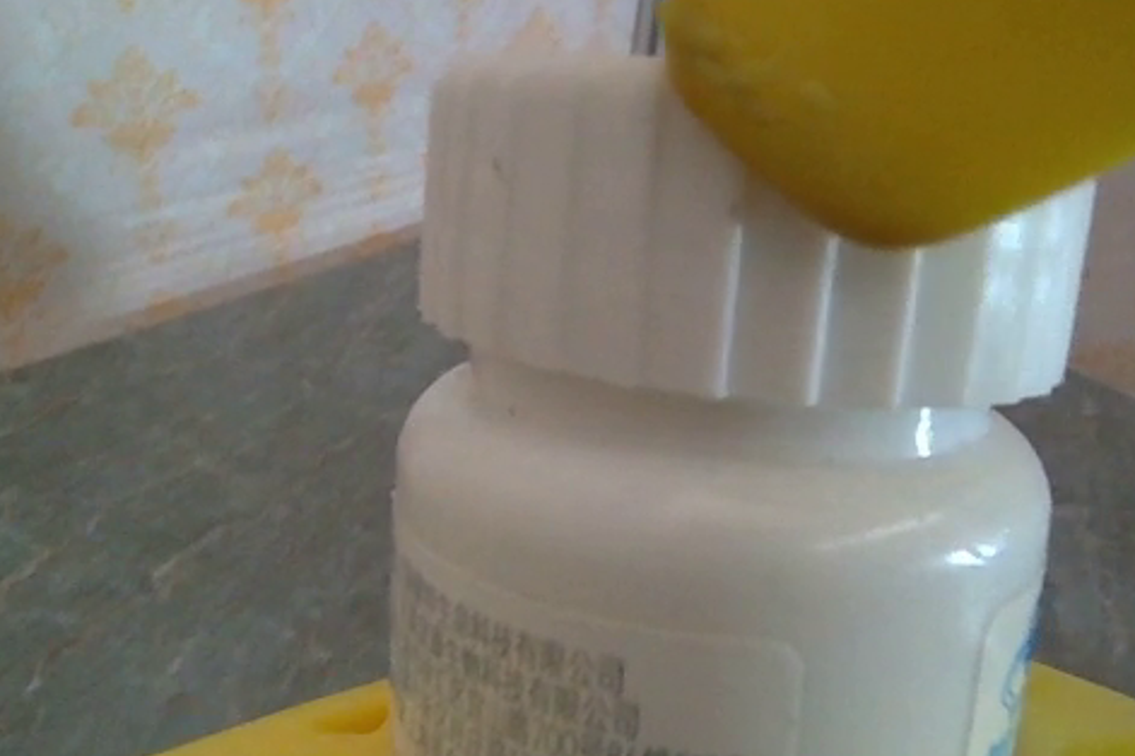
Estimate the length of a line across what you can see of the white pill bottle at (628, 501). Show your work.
True size ≈ 4.2 cm
Edge pixels: (397, 479), (1047, 543)
Size in the image = √((1047 - 397)² + (543 - 479)²) = 653 px
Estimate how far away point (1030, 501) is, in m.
0.060
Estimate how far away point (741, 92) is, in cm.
4.5
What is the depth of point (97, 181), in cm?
43.6
